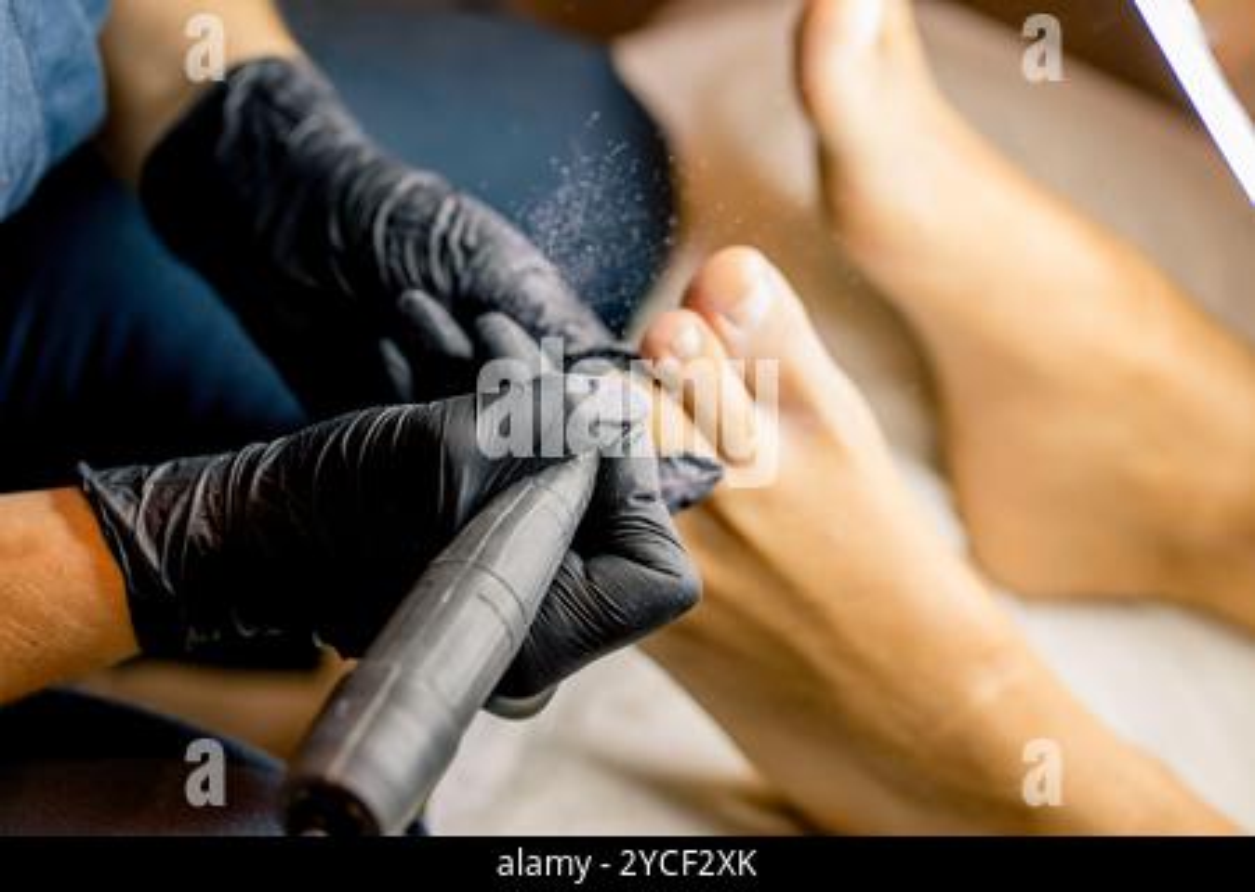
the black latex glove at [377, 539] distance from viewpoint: 63.9 centimeters
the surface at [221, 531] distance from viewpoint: 65.2 centimeters
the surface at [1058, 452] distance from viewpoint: 87.6 centimeters
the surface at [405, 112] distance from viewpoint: 89.4 centimeters
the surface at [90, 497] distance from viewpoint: 67.1 centimeters
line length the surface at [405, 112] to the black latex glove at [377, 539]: 30.6 centimeters
